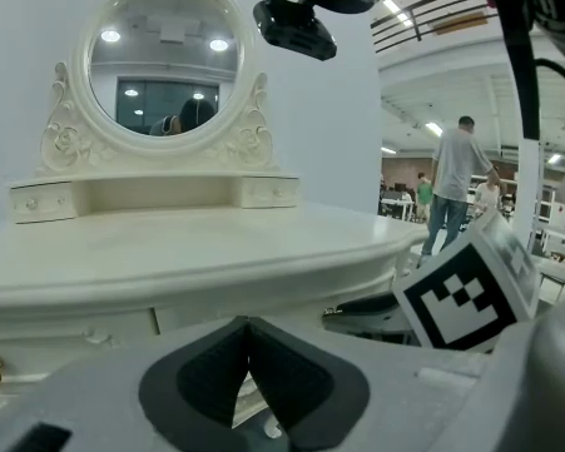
- is the point at x=286, y=147 nearer to camera compared to the point at x=216, y=138
a) No b) Yes
- a) No
- The point at x=310, y=182 is less than 140 cm from camera, true?
a) No b) Yes
- b) Yes
- Where along the depth axis is the point at x=187, y=261, counting from the camera?
a) 29.5 cm b) 13.8 cm
- b) 13.8 cm
- How far away does the point at x=247, y=356 sit from the point where this was shot?
a) 29.1 cm b) 16.6 cm c) 50.9 cm d) 9.5 cm
- d) 9.5 cm
- So how far away from us is the point at x=277, y=232 in this picture?
a) 5.7 cm b) 24.4 cm c) 11.8 cm
- b) 24.4 cm
- how about the point at x=269, y=124, is it farther than 70 cm from the camera
a) No b) Yes
- a) No
- How long would a straight line from the point at x=310, y=182 to the point at x=269, y=124 be?
a) 51.5 cm b) 111.1 cm c) 23.9 cm
- c) 23.9 cm
